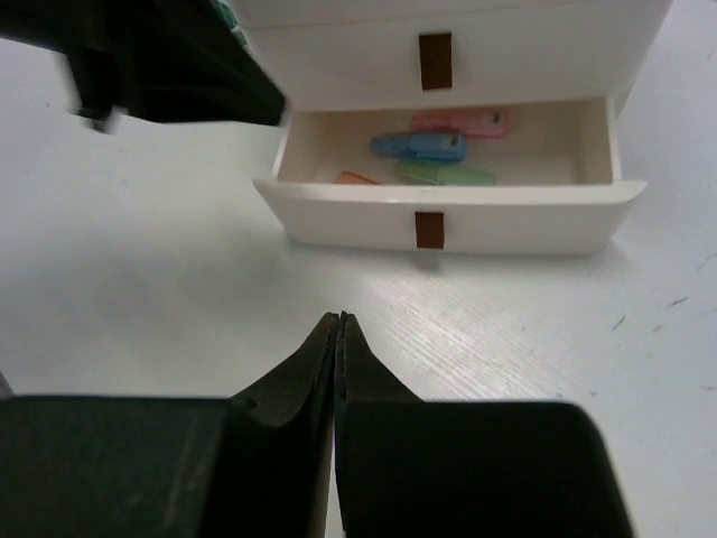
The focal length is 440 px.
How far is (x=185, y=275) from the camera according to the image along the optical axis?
15.89 inches

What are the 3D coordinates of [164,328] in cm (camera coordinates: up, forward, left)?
(-4.7, 38.6, 17.2)

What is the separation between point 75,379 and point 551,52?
45.2 cm

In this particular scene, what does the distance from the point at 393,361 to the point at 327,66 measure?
21.8 cm

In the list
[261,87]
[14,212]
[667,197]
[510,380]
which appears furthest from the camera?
[14,212]

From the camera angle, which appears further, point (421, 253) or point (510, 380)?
point (421, 253)

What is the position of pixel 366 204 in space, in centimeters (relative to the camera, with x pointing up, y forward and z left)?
(5.0, 31.0, -0.6)

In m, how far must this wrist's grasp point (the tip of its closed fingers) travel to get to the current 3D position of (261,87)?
0.161

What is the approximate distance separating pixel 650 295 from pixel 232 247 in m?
0.343

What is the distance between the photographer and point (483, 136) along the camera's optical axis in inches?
14.79

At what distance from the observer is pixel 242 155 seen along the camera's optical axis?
0.447m

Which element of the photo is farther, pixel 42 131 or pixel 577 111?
pixel 42 131

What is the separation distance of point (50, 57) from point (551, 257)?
680 millimetres

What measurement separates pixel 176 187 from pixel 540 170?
0.349 m

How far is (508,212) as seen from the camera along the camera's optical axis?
0.962ft

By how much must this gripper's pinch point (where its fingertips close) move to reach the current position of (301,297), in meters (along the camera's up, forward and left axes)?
(-0.002, 0.221, 0.042)

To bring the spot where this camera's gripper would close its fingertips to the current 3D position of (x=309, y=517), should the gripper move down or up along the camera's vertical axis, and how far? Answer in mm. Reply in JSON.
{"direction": "down", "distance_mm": 24}

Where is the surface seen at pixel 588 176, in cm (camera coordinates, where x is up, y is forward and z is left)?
(7.7, 33.6, -17.8)

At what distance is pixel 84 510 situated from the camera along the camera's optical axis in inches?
1.14

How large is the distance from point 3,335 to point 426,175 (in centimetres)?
43.0

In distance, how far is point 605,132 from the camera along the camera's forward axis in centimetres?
29.5

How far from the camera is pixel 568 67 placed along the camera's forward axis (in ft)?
0.918

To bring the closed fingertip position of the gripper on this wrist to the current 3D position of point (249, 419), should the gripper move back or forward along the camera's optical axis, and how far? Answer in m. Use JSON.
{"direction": "back", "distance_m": 0.109}

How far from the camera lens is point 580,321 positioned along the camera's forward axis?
317mm

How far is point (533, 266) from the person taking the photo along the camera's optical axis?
0.341m

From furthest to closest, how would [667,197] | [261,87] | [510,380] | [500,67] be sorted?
1. [667,197]
2. [510,380]
3. [500,67]
4. [261,87]
